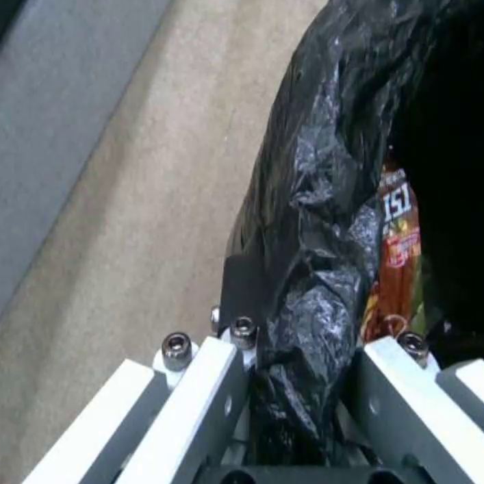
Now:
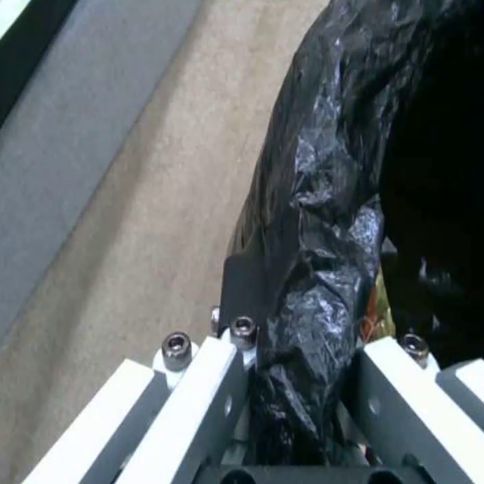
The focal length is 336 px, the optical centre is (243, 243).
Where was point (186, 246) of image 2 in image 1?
[173, 232]
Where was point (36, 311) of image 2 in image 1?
[19, 312]
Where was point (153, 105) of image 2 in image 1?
[134, 87]
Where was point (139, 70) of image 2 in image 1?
[117, 50]
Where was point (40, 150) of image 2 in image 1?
[10, 141]
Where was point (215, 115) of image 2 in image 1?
[200, 92]
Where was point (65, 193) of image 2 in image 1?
[42, 186]
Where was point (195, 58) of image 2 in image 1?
[177, 34]
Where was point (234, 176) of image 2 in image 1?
[221, 155]
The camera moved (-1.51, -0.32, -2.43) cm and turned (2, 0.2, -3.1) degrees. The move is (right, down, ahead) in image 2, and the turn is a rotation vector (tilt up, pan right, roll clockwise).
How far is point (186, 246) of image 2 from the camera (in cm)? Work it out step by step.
In image 1: (173, 232)
Lens distortion: small
Corrected for the turn = (173, 232) rotated by (-2, -0.2, 3.1) degrees = (172, 240)
Shift in x = 172 − 186 = -14 px
Pixels from centre = 172 − 243 = -71 px
Depth = (focal length × move right − pixels from centre × move ahead) ÷ shift = (336 × (-1.51) − (-71) × (-2.43)) ÷ (-14) = (-507.36 − 172.53) ÷ (-14) = -679.89 ÷ (-14) = 48.6 cm
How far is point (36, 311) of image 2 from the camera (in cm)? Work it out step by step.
In image 1: (19, 312)
Lens distortion: small, but non-square pixels can throw off triangulation
Depth ≈ 46.6 cm
